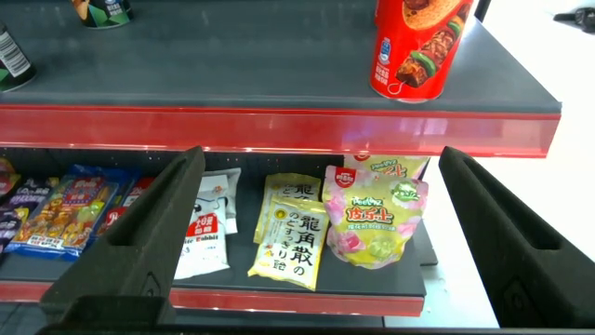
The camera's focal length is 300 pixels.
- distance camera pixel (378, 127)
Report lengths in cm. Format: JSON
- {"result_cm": 26.7}
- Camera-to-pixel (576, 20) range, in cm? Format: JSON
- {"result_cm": 265.2}
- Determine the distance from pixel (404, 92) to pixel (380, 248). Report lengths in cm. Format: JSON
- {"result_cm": 39.6}
